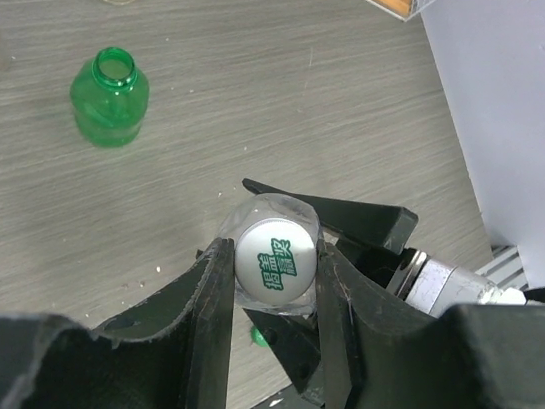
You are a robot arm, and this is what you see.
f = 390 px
how far away is the spot at pixel (57, 79) from the camera in this shot
(1) 40 cm
(2) 24 cm
(3) 15 cm
1
Relative to the camera, is the spot at pixel (469, 177) farther off than the spot at pixel (77, 21)?
(1) No
(2) Yes
2
Need depth of the spot at pixel (380, 296) from the camera.
(1) 13 cm
(2) 9 cm
2
Measure the straight-line distance from the spot at pixel (57, 79) to the spot at pixel (77, 21).
(1) 14 cm
(2) 7 cm
2
Between the spot at pixel (386, 135) and the spot at pixel (67, 71), what's closest to the camera?
(1) the spot at pixel (67, 71)
(2) the spot at pixel (386, 135)
1
I'd like the distance from the camera to the spot at pixel (533, 29).
(1) 53 cm
(2) 76 cm
1
